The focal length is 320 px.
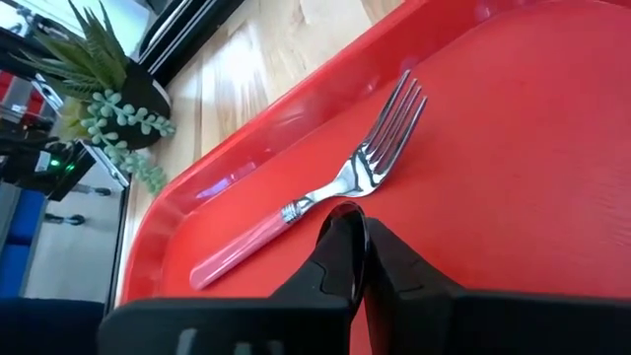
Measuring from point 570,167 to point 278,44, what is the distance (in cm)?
22.1

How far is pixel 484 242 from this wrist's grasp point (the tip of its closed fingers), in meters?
0.054

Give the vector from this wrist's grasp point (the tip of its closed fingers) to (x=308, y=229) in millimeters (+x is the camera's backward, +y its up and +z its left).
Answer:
(-70, -10, 18)

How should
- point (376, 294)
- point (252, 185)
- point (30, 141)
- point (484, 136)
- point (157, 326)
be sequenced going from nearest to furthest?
point (157, 326) < point (376, 294) < point (484, 136) < point (252, 185) < point (30, 141)

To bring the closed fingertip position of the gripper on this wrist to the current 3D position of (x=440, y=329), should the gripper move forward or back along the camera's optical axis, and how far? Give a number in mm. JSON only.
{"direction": "back", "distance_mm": 66}

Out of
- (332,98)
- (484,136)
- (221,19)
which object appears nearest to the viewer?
(484,136)

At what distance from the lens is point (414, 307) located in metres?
0.053

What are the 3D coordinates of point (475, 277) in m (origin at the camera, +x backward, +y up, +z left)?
(-0.119, -0.038, -0.058)

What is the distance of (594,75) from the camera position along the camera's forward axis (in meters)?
0.115

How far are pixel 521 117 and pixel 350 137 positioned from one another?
8.3 centimetres

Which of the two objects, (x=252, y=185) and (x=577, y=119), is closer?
(x=577, y=119)

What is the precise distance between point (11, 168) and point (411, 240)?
63.0 cm

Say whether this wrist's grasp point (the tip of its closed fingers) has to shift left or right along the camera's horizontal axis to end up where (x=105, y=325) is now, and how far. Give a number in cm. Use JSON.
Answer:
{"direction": "left", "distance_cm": 3.4}

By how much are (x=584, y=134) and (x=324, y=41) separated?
164 millimetres

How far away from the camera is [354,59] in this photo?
0.176 meters

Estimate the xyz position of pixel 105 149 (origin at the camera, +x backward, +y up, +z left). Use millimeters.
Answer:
(-320, 29, 218)

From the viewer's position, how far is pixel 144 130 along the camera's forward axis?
0.319 m

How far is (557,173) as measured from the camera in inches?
4.44

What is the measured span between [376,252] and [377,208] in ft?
0.257

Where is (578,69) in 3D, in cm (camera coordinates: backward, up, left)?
(-11.9, 4.1, -9.7)

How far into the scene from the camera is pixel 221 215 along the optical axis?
0.778 ft

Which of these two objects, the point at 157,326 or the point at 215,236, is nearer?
the point at 157,326

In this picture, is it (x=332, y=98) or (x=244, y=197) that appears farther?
(x=244, y=197)

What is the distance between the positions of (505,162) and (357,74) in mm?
93

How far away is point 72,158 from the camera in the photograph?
52.2cm

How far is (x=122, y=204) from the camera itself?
0.371 metres

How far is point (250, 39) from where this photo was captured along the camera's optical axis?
297 mm
